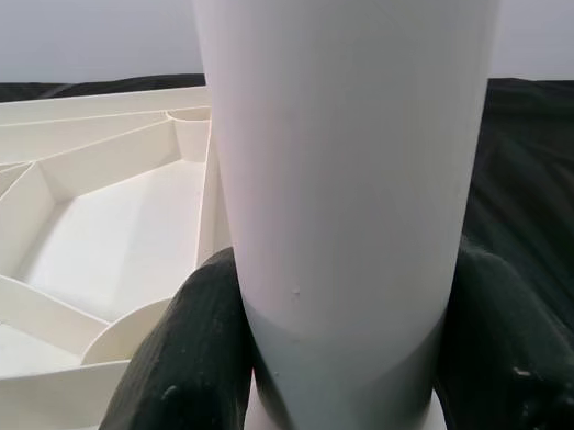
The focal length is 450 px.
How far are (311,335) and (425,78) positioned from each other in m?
0.037

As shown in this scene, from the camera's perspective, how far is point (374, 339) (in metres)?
0.062

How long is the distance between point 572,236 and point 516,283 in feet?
0.977

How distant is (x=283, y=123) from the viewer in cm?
5.3

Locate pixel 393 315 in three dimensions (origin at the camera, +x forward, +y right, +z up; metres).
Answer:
(0.061, 0.015, -0.014)

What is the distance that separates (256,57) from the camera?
0.173 ft

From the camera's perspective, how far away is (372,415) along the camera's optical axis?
0.071 meters

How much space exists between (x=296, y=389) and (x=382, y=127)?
0.043 m

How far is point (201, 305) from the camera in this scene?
6.7 cm

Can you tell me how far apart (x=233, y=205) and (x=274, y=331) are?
2.0cm

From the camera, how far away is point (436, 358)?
73mm

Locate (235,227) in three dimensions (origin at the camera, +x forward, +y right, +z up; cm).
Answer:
(6.5, -0.7, -0.2)

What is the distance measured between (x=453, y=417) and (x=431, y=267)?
1.14 inches

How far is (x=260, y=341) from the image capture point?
69 millimetres

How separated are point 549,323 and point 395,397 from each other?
2.6cm

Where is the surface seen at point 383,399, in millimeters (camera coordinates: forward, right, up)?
(69, 15, -29)

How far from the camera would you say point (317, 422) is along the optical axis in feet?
0.234

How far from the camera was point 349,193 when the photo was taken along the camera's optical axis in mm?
54
